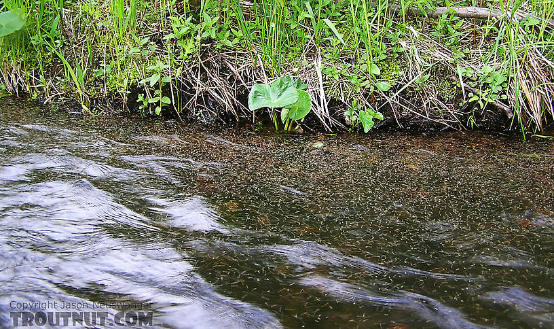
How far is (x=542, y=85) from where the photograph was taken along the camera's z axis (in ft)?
10.2

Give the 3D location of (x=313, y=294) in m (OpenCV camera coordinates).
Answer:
(0.11, 0.40, 1.41)

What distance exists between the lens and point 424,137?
3096 millimetres

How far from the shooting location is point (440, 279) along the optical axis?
1.49 metres

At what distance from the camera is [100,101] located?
3520 millimetres

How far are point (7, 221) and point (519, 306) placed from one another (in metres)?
1.79

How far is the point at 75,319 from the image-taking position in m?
1.27

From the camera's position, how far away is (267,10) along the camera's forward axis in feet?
10.7

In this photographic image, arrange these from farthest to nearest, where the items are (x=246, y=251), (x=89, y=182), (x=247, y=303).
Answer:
(x=89, y=182) > (x=246, y=251) > (x=247, y=303)

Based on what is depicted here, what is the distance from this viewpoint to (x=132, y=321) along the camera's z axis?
50.3 inches

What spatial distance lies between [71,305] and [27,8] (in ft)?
10.4

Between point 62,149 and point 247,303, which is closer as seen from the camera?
point 247,303

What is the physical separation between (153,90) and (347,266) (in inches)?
93.4

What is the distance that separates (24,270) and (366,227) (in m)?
1.23

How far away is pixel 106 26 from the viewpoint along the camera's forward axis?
11.6ft

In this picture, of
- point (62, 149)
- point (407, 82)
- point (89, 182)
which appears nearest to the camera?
point (89, 182)

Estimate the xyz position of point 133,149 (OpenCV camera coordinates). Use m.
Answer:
(-0.85, -0.09, 2.71)

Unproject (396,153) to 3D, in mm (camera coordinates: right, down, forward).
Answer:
(725, -64, 2773)

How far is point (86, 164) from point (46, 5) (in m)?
2.27

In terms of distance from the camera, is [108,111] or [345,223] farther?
[108,111]

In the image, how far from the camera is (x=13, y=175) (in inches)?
86.6

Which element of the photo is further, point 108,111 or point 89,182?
point 108,111

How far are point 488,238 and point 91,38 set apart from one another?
326 centimetres
